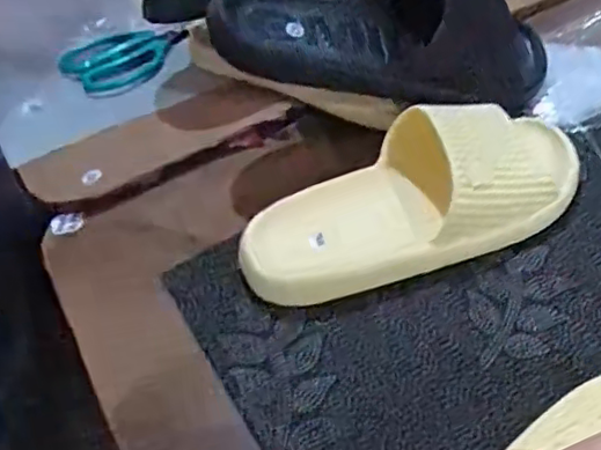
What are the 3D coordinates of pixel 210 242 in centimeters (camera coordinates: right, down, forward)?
(-6.1, 1.1, 49.9)

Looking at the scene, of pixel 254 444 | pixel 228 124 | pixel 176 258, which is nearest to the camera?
pixel 254 444

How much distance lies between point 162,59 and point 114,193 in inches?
5.85

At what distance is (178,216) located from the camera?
0.520 metres

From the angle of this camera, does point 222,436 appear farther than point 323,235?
No

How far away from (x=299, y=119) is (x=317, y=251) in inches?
6.14

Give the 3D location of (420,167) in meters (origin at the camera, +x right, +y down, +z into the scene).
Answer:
(0.105, -0.051, 0.597)

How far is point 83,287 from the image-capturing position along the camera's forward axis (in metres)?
0.474

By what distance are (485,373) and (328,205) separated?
0.154 metres

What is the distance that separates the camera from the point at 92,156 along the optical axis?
0.572m

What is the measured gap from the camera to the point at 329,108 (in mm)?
547

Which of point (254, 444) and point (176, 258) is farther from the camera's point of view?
point (176, 258)

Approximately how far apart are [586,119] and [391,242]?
0.689 feet

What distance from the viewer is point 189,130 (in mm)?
575

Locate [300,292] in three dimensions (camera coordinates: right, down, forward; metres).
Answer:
(0.001, 0.041, 0.438)

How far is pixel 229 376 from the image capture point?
419 mm

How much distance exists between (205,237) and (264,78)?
0.132 metres

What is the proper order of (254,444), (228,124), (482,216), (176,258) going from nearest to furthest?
1. (254,444)
2. (482,216)
3. (176,258)
4. (228,124)

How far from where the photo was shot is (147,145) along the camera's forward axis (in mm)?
574

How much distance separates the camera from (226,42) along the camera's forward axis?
0.509 metres

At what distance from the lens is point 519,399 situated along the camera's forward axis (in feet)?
1.278

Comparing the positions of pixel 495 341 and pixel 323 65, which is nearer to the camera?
pixel 495 341

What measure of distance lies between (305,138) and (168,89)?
0.131m
